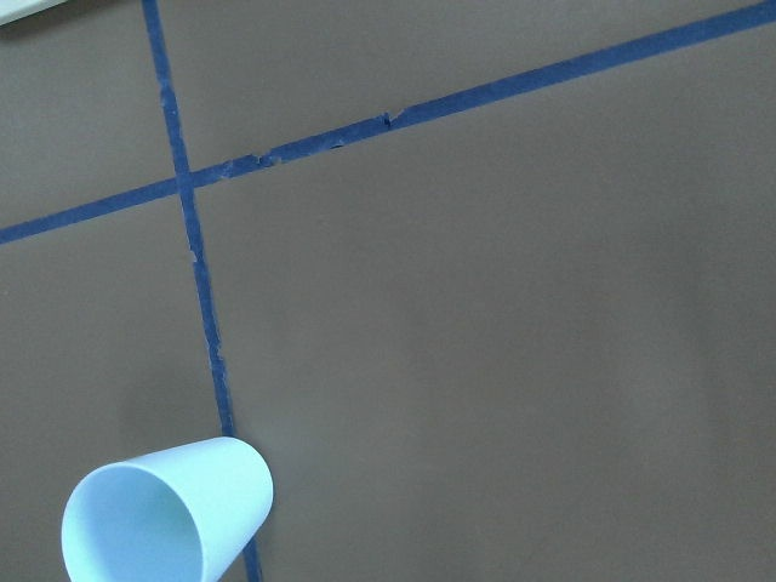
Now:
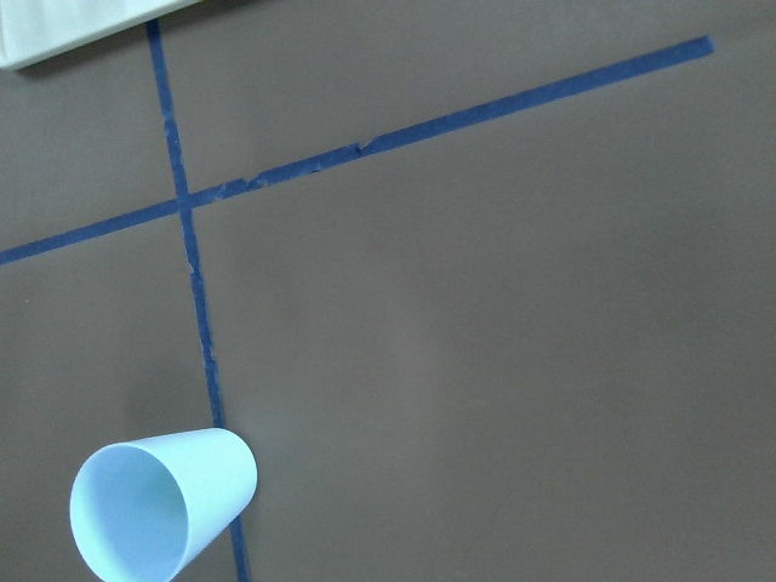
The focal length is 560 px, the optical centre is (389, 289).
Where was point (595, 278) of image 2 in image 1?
[663, 269]
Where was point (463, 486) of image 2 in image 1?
[508, 502]
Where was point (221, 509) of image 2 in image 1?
[236, 533]
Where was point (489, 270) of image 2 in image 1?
[539, 261]
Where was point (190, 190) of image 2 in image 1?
[192, 168]
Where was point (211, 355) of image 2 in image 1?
[218, 355]
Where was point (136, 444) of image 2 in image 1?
[136, 463]
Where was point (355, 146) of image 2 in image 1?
[384, 117]
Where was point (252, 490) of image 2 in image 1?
[268, 507]
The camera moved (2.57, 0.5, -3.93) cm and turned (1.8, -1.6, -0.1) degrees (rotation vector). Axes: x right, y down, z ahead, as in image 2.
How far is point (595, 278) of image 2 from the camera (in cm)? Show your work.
In image 1: (663, 269)
Lens distortion: small
With the camera's turn undone = (663, 269) rotated by (-1.8, 1.6, 0.1) degrees = (682, 287)
Disparity in x = 682 - 595 = 87 px
Pixels from centre = 682 - 389 = 293 px
Depth = (focal length * move right - pixels from centre * move ahead) / disparity = (560 * 2.57 - 293 * (-3.93)) / 87 = (1439.2 - (-1151.49)) / 87 = 2590.69 / 87 = 29.8 cm
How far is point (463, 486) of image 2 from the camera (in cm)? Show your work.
In image 1: (508, 502)
Lens distortion: small
With the camera's turn undone = (508, 502) rotated by (-1.8, 1.6, 0.1) degrees = (526, 524)
Disparity in x = 526 - 463 = 63 px
Pixels from centre = 526 - 389 = 137 px
Depth = (focal length * move right - pixels from centre * move ahead) / disparity = (560 * 2.57 - 137 * (-3.93)) / 63 = (1439.2 - (-538.41)) / 63 = 1977.61 / 63 = 31.4 cm
